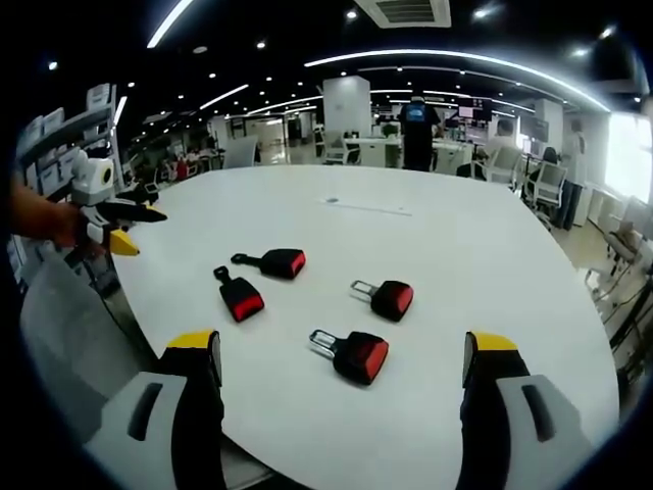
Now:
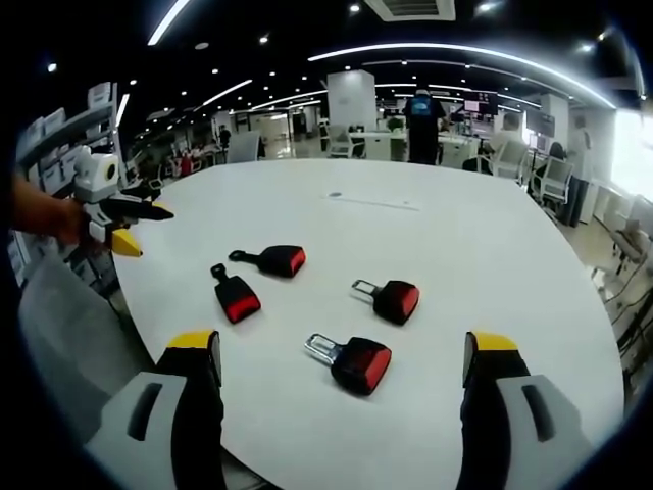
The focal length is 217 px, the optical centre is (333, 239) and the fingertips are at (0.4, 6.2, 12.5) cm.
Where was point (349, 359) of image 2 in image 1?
[349, 352]
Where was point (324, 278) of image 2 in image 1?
[324, 279]
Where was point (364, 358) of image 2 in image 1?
[364, 351]
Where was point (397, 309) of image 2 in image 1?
[393, 307]
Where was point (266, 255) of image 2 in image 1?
[268, 258]
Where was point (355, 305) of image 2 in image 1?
[353, 304]
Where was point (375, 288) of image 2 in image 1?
[372, 288]
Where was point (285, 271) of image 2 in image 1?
[286, 272]
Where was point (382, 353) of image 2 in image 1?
[380, 346]
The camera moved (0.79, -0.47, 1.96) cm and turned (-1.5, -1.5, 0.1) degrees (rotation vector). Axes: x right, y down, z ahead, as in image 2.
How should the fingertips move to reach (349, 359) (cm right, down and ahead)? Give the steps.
In image 1: (349, 352)
Lens distortion: too large to triangulate
Depth by eye ≈ 18.3 cm
Right of the camera ≈ 1.5 cm
Down from the camera ≈ 11.4 cm
From the fingertips = (right, down, depth) - fingertips = (1.5, 11.4, 18.3) - (0.4, 6.2, 12.5) = (1.1, 5.2, 5.8) cm
Is that point where the fingertips would close? no
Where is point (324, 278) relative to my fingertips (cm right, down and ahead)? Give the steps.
In image 1: (324, 279)
Lens distortion: small
Corrected for the turn = (324, 279) rotated by (1.5, 1.5, -0.1) degrees = (330, 273)
Disparity in x = 330 - 324 = 6 px, too small to triangulate
Depth by eye ≈ 33.5 cm
Right of the camera = (x - centre x) * depth / focal length = (324 - 333) * 33.5 / 217 = -1.4 cm
Down from the camera = (y - centre y) * depth / focal length = (278 - 239) * 33.5 / 217 = 6.0 cm
From the fingertips = (right, down, depth) - fingertips = (-1.4, 6.0, 33.5) - (0.4, 6.2, 12.5) = (-1.8, -0.2, 21.0) cm
Is that point where the fingertips would close? no
